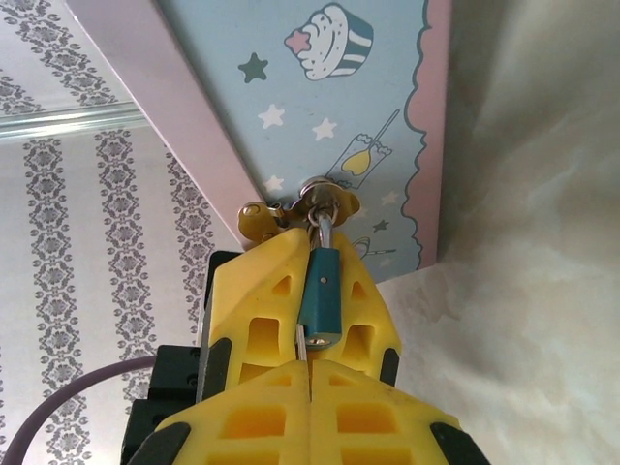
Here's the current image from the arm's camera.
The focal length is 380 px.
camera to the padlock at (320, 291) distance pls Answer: 0.102 metres
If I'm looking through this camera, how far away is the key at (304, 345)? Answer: 0.109 metres
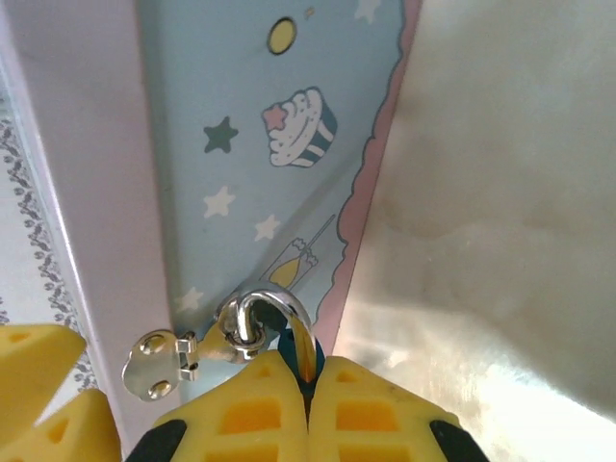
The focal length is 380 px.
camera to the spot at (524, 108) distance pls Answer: 0.069 metres
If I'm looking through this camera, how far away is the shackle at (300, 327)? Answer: 0.083 metres
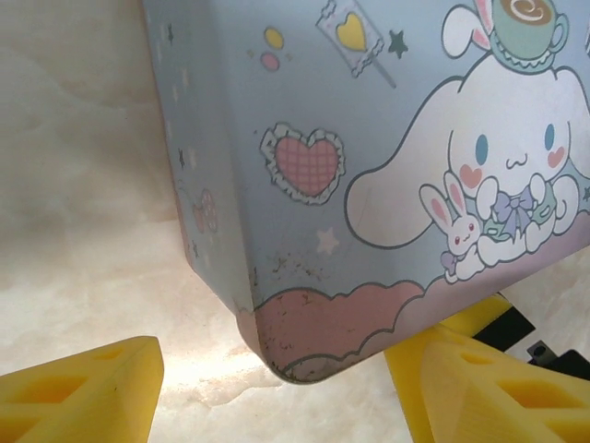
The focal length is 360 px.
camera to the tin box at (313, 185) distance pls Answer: 0.073 metres
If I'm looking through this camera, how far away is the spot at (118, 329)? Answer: 0.133 metres
